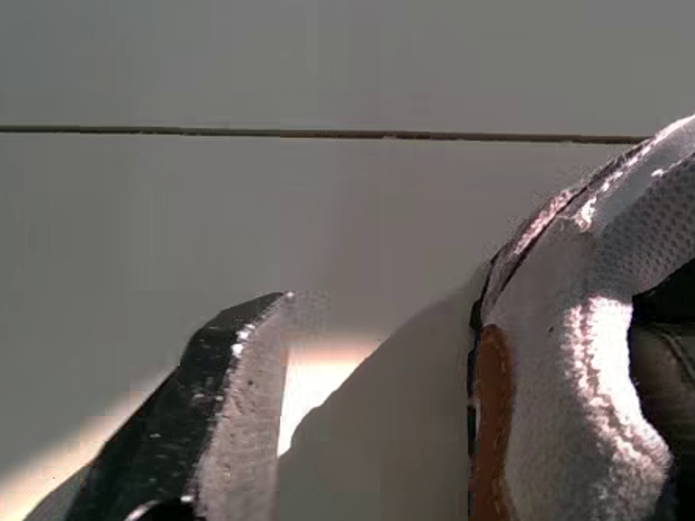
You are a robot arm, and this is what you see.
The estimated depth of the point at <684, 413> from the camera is 64mm.
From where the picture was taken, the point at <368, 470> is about 98mm away.
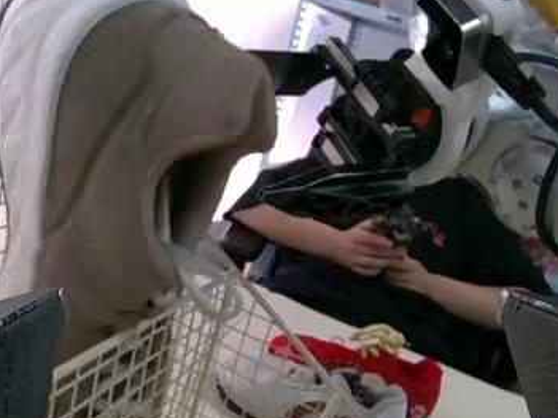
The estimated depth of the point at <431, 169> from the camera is 347mm.
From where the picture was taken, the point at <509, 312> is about 100mm away.
